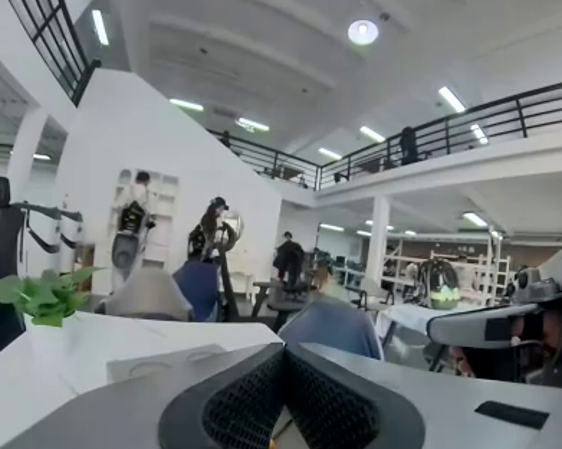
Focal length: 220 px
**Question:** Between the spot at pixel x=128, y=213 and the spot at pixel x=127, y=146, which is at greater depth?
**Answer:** The spot at pixel x=127, y=146.

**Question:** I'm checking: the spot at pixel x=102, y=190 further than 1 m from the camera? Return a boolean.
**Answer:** True

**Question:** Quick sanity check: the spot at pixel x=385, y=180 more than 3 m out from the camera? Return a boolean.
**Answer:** True

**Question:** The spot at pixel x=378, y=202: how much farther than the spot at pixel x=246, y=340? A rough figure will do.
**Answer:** About 3.6 m.

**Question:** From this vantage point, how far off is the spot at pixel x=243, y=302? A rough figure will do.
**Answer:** About 3.5 m.

